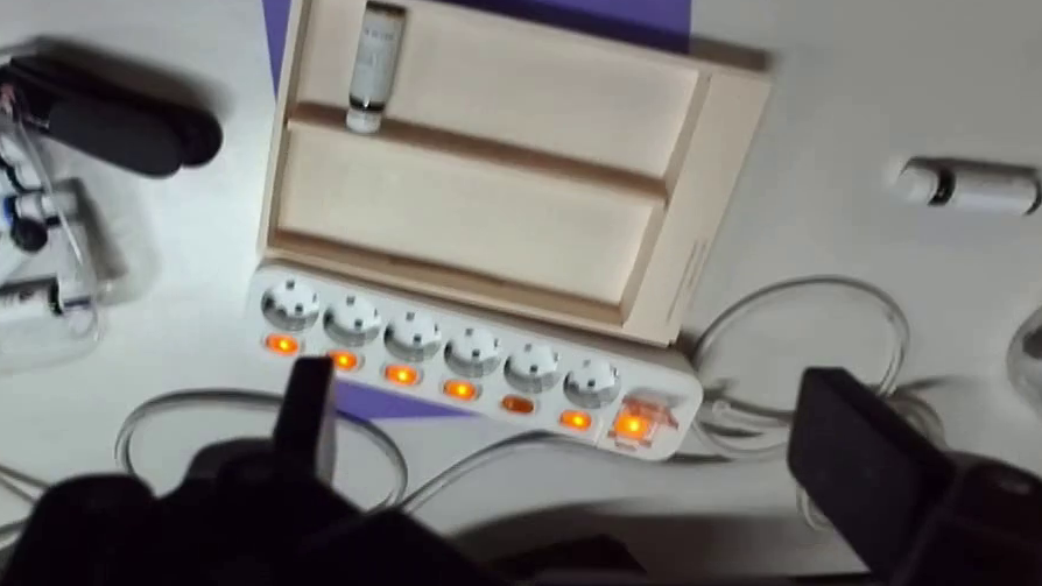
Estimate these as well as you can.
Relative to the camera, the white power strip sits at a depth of 59.0 cm.
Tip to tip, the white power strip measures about 31.2 cm.
